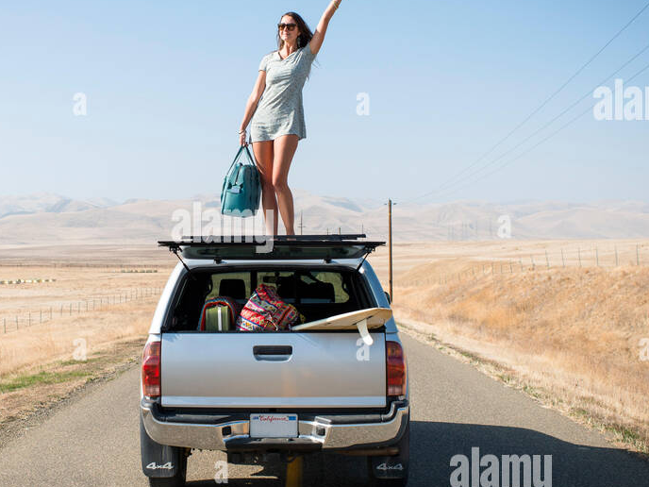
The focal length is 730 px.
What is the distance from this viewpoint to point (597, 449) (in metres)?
8.42

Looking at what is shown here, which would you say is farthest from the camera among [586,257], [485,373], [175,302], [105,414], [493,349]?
[586,257]

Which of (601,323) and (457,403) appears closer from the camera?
(457,403)

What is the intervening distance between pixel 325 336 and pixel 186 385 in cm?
112

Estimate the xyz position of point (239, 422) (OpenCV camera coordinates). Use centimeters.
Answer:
(-64, 134, 535)

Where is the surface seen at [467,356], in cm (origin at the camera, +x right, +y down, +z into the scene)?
(356, 289, 1908)

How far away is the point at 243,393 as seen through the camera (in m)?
5.38

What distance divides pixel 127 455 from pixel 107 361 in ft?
31.4

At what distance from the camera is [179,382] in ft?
17.7

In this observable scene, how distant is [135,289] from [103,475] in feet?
204

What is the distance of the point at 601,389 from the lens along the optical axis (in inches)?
567

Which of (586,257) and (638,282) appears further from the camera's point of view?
(586,257)

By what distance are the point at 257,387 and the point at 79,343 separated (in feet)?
55.8

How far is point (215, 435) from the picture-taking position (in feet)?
17.5

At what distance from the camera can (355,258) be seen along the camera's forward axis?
20.6ft

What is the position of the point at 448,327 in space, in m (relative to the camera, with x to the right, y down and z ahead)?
(5.20, 3.61, 32.12)

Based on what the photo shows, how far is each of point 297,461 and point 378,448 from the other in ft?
6.84

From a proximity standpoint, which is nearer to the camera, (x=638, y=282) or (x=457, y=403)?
(x=457, y=403)

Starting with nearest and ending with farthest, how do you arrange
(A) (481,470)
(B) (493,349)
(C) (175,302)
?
(C) (175,302)
(A) (481,470)
(B) (493,349)

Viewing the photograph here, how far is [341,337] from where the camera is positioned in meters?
5.48

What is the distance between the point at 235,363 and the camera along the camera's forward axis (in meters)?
5.38

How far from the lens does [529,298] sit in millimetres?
41839

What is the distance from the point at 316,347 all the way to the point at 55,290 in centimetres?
6915
